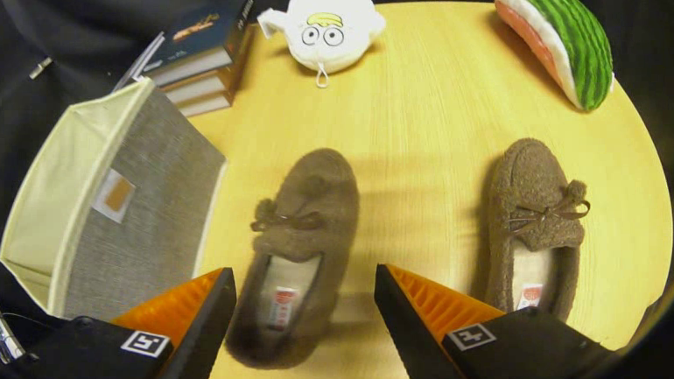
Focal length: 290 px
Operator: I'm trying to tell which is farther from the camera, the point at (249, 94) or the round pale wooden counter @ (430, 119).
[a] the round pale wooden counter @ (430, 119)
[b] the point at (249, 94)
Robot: [b] the point at (249, 94)
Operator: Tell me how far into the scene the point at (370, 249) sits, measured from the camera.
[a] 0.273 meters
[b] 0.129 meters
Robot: [a] 0.273 meters
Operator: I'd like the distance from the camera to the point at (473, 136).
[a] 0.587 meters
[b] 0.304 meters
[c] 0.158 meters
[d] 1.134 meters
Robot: [b] 0.304 meters
